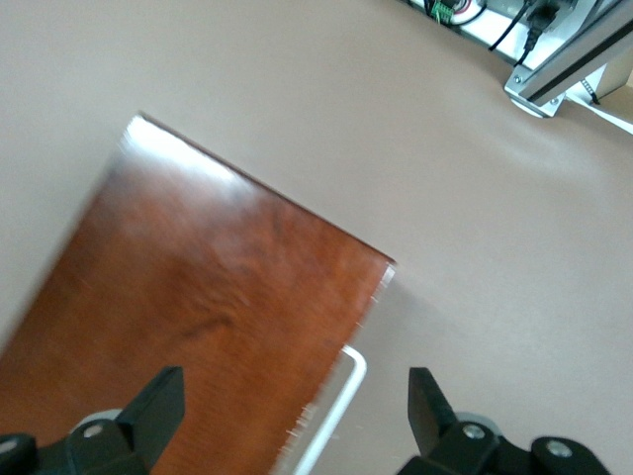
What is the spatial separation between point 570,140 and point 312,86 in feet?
1.238

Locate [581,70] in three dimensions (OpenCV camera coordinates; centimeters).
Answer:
(29.5, -19.3, 42.9)

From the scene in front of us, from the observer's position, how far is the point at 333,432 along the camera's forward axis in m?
0.527

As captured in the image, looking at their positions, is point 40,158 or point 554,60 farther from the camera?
point 40,158

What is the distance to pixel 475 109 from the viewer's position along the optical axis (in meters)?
0.545

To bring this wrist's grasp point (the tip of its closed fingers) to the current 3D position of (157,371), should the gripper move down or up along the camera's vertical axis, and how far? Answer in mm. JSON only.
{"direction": "down", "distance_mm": 47}

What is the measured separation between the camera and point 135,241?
0.327m

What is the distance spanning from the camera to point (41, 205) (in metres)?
0.542

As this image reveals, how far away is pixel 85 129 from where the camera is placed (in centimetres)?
54.6

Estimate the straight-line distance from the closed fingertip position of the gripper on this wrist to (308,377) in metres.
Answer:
0.165

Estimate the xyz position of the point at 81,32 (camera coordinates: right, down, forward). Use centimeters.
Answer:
(-34.5, -30.4, 55.0)

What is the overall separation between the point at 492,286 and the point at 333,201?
25.3cm

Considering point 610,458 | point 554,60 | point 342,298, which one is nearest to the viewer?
point 342,298

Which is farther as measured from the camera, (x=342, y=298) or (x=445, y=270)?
(x=445, y=270)

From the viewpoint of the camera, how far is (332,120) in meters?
0.544

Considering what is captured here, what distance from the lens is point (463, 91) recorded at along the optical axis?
1.791 ft

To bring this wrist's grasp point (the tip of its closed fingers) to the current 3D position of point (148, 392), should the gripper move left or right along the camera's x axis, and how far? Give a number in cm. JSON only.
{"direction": "left", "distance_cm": 4.6}

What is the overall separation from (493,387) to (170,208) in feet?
1.583

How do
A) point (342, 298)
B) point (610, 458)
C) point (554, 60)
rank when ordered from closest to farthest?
point (342, 298), point (554, 60), point (610, 458)

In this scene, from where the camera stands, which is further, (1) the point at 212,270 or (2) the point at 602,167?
(2) the point at 602,167

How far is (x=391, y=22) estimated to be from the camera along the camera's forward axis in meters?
0.550

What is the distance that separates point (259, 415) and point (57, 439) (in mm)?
173

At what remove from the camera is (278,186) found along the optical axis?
0.540 metres

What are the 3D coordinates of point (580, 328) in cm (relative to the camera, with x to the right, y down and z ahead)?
(36.7, 12.2, 53.6)

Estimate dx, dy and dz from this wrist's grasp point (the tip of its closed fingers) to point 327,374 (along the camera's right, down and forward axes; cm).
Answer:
(1.7, 4.9, 15.8)

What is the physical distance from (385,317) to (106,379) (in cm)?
34.6

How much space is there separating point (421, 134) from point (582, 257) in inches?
11.30
